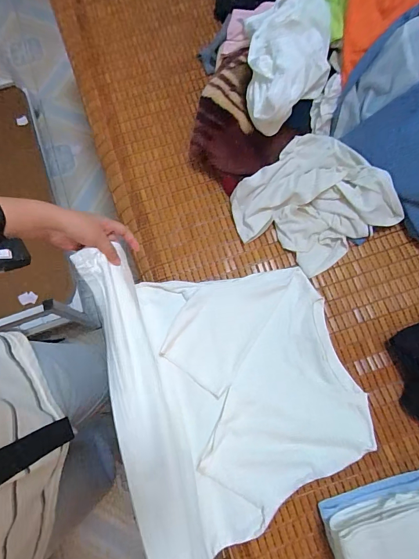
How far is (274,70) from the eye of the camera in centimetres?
63.6

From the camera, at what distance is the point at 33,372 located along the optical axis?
1.534ft

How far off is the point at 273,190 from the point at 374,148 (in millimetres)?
243

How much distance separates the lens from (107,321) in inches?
20.38

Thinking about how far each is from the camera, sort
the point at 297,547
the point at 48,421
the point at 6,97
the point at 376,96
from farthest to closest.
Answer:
the point at 6,97, the point at 376,96, the point at 297,547, the point at 48,421

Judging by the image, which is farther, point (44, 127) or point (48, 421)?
point (44, 127)

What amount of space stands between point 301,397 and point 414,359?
0.241 meters

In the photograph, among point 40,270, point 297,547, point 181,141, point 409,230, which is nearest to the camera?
point 297,547

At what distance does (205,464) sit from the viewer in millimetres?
639

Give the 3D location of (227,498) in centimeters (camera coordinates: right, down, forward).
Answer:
(3.2, 40.2, 62.3)

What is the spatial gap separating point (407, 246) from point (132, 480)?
70.7 centimetres

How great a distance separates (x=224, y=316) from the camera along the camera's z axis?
71.2 centimetres

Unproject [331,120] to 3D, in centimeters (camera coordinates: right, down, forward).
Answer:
(26.6, -34.6, 74.1)

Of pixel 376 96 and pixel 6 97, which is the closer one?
pixel 376 96

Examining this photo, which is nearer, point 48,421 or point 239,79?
point 48,421

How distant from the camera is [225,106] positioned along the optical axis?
2.413 ft

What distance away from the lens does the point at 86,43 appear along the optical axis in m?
0.945

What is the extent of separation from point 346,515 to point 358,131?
29.37 inches

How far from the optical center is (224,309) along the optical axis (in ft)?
2.346

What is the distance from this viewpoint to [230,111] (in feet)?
2.390

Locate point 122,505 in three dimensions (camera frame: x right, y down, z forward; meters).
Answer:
(-0.278, 0.724, 1.091)

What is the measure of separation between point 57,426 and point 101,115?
739 millimetres

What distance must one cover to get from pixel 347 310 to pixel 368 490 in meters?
0.337
